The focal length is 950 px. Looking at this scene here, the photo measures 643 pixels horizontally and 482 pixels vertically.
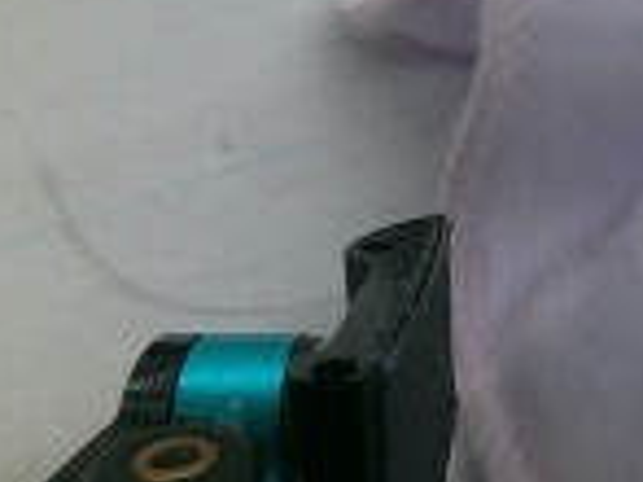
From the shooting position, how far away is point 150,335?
125mm

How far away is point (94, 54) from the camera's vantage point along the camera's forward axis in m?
0.15

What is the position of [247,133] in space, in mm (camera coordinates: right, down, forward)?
(-10, -15, 140)

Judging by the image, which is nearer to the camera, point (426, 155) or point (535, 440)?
point (535, 440)

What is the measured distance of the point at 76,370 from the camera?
4.85 inches

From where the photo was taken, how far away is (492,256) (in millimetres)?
108

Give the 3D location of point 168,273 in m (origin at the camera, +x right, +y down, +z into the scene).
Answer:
(-0.018, 0.004, 0.129)

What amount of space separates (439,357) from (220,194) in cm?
5.5

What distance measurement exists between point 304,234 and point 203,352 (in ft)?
0.15

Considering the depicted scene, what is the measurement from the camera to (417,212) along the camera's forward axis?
116 mm

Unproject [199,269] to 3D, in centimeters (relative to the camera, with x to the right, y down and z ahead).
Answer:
(-1.5, 0.4, 12.9)

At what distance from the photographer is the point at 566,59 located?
0.11 metres

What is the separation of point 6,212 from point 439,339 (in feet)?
0.23

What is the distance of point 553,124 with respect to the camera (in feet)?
0.37

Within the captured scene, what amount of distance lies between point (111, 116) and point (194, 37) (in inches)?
0.70

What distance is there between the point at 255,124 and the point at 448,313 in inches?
2.28

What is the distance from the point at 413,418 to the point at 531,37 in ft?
0.17

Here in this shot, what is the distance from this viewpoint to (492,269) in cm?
10.7

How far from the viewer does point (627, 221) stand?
11.3 cm
